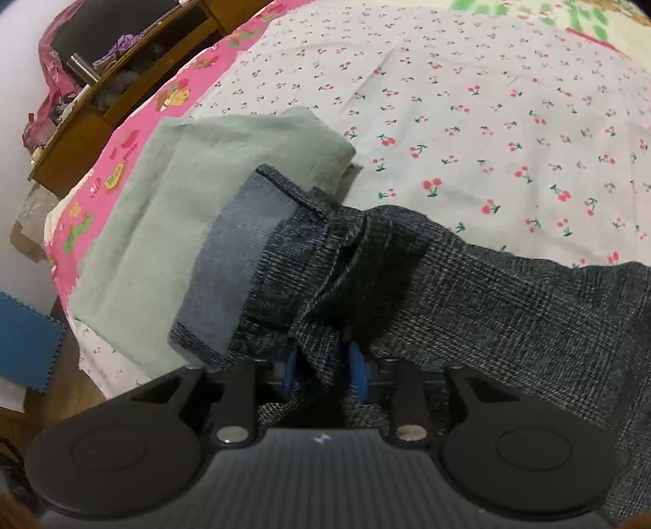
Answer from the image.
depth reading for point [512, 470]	4.1 centimetres
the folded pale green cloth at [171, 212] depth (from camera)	21.7 centimetres
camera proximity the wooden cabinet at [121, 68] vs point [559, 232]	Point [559, 232]
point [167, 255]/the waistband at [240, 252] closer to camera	The waistband at [240, 252]
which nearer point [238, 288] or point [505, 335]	Point [505, 335]
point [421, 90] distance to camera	26.0 centimetres
